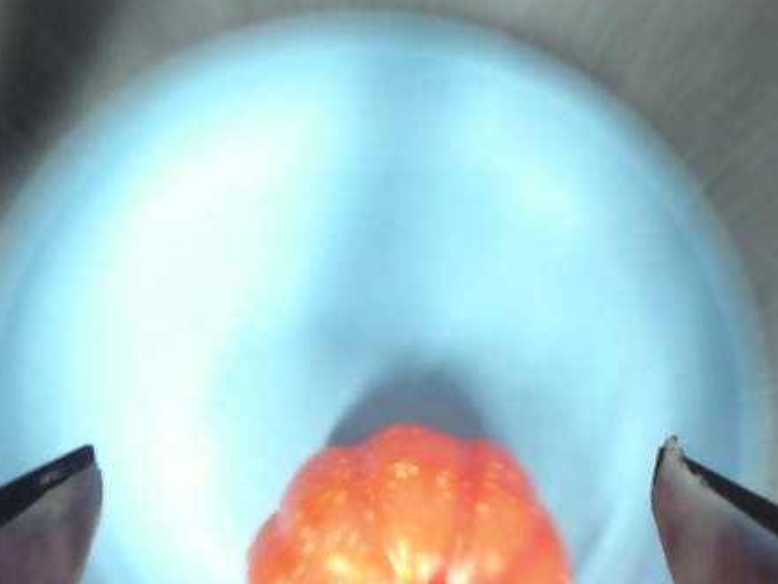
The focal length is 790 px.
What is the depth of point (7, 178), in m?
0.223
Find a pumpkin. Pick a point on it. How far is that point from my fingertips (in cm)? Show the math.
Where the fingertips would meet: at (379, 467), depth ≈ 13.4 cm
Pumpkin: at (410, 570), depth ≈ 17.1 cm
Forward = object depth − fingertip depth = 17.1 − 13.4 = 3.7 cm
Right of the fingertips ≈ 0.7 cm
Down from the fingertips ≈ 3.0 cm
Distance = √(forward² + right² + down²) = √(3.7² + 0.7² + 3.0²) = 4.8 cm
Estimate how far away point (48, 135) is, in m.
0.223
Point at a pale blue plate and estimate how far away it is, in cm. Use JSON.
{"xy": [156, 335], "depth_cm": 22.1}
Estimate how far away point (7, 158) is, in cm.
22.3
